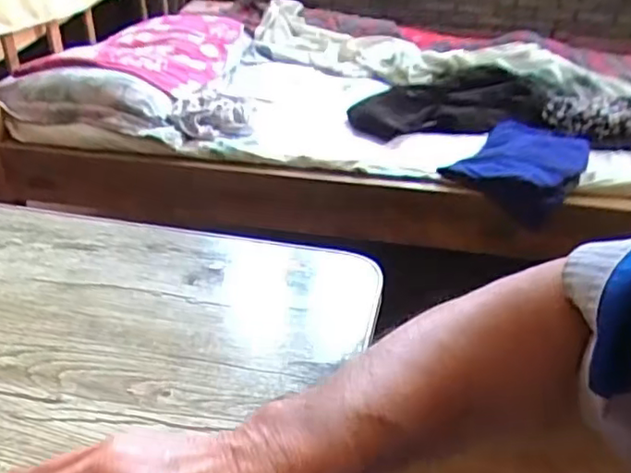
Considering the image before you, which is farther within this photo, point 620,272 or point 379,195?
point 379,195

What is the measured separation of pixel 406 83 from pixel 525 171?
0.521 m

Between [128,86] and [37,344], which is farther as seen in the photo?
[128,86]

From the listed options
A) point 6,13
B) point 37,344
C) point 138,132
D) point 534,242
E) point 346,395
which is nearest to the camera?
point 346,395

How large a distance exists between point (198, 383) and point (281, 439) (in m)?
0.129

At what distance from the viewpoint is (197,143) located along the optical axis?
1104 millimetres

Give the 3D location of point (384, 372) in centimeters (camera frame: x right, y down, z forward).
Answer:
(3.6, 7.2, 32.0)

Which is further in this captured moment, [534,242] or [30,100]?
[30,100]

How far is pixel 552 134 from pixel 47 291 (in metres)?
0.999

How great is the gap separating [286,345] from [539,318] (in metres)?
0.172

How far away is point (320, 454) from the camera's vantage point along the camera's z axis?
277 mm

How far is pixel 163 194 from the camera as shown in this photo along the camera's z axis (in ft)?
3.746

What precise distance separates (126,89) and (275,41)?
728 mm

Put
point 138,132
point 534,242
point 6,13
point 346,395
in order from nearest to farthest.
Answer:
1. point 346,395
2. point 534,242
3. point 138,132
4. point 6,13

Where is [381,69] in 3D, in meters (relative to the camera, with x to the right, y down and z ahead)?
(0.167, -0.424, 1.550)

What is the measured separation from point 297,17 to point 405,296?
3.614 ft

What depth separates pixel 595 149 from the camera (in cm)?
111.5

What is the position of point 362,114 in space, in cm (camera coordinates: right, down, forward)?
(9.9, -25.7, 127.9)

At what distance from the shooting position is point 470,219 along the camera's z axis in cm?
103.2

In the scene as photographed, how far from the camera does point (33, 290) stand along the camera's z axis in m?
0.489

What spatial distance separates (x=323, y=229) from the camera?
1100 mm

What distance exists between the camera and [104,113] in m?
1.160

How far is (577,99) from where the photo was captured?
127.8 centimetres
